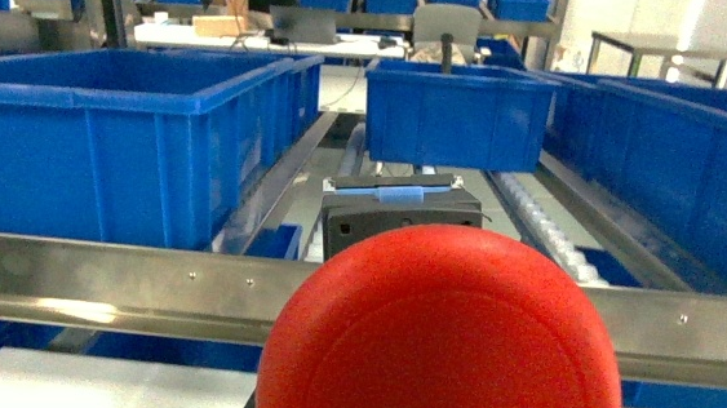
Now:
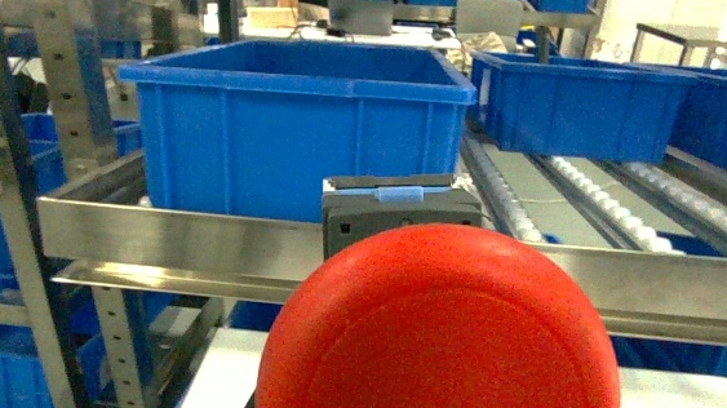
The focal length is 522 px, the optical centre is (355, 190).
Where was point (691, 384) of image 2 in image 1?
hidden
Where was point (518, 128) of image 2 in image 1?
[387, 137]
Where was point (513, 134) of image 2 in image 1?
[382, 144]
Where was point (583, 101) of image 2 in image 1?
[450, 109]
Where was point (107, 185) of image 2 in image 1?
out of view
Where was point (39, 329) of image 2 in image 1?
out of view
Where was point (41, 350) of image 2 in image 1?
out of view
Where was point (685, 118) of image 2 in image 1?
[566, 127]
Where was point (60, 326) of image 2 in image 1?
out of view
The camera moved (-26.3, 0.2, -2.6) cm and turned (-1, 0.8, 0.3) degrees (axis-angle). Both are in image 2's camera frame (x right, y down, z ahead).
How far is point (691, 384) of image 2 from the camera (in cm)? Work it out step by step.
Match in image 1: hidden, so can't triangulate
Estimated depth ≈ 70.3 cm
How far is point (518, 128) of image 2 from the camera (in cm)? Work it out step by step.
Match in image 1: (387, 137)
Lens distortion: small
Corrected for the turn = (387, 137) rotated by (1, -0.8, -0.3) degrees = (379, 128)
Parallax in x = 379 - 518 = -139 px
Pixels from centre = 379 - 355 = 24 px
Depth = (focal length · move right - pixels from centre · move ahead) / parallax = (522 · (-26.3) - 24 · (-2.6)) / (-139) = (-13728.6 - (-62.4)) / (-139) = -13666.2 / (-139) = 98.3 cm
